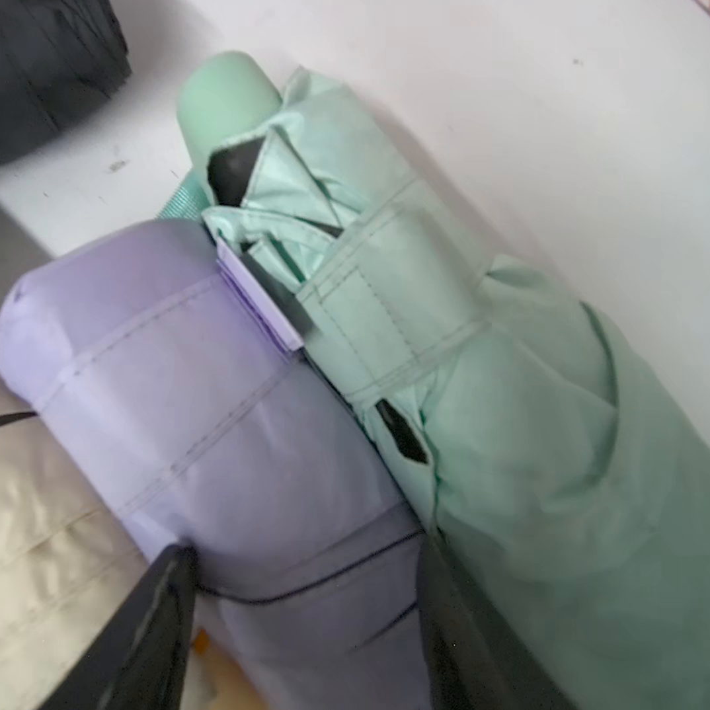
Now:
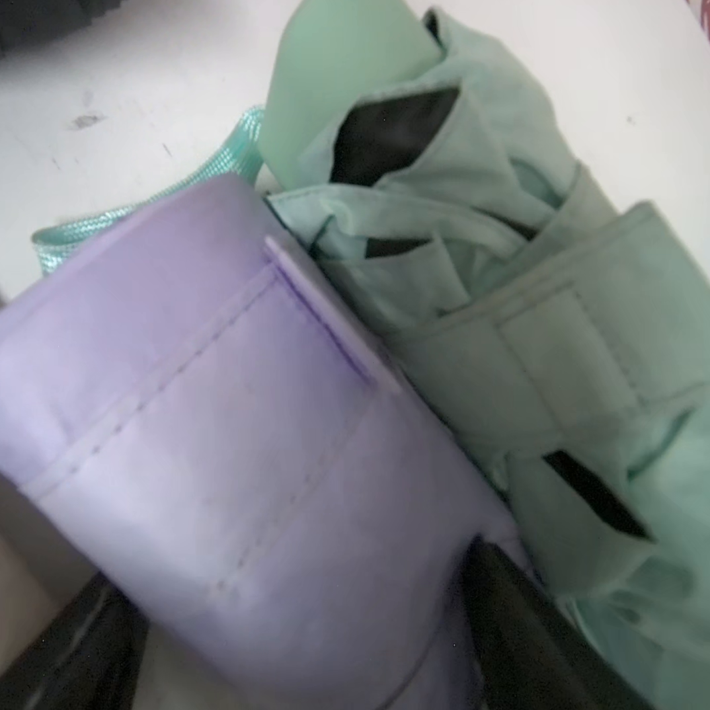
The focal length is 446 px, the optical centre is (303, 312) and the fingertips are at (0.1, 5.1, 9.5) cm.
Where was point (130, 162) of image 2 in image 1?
[149, 187]
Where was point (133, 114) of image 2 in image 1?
[148, 154]
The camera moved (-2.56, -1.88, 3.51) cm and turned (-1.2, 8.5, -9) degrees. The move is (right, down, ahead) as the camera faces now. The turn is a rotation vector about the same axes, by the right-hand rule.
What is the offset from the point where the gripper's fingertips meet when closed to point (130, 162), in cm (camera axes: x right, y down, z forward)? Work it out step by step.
Match in image 1: (149, 187)
Lens distortion: small
Corrected for the turn = (149, 187) rotated by (1.2, -8.5, 9) degrees = (94, 139)
Disparity in x = 94 - 130 = -36 px
Pixels from centre = 94 - 303 = -209 px
Depth = (focal length * move right - pixels from centre * move ahead) / disparity = (446 * (-2.56) - (-209) * 3.51) / (-36) = (-1141.76 - (-733.59)) / (-36) = -408.17 / (-36) = 11.3 cm
Right of the camera: about -4.4 cm
Down from the camera: about -3.6 cm
Offset = (right, down, depth) - fingertips = (-4.4, -3.6, 11.3) - (0.1, 5.1, 9.5) = (-4.5, -8.7, 1.8) cm
Would closing now pinch that exact spot? no
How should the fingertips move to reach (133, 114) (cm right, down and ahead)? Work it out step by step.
Match in image 1: (148, 154)
Lens distortion: small, but non-square pixels can throw off triangulation
Depth by eye: about 11.4 cm
Right of the camera: about -4.4 cm
Down from the camera: about -4.8 cm
Offset = (right, down, depth) - fingertips = (-4.4, -4.8, 11.4) - (0.1, 5.1, 9.5) = (-4.5, -9.9, 1.9) cm
Would closing now pinch that exact spot? no
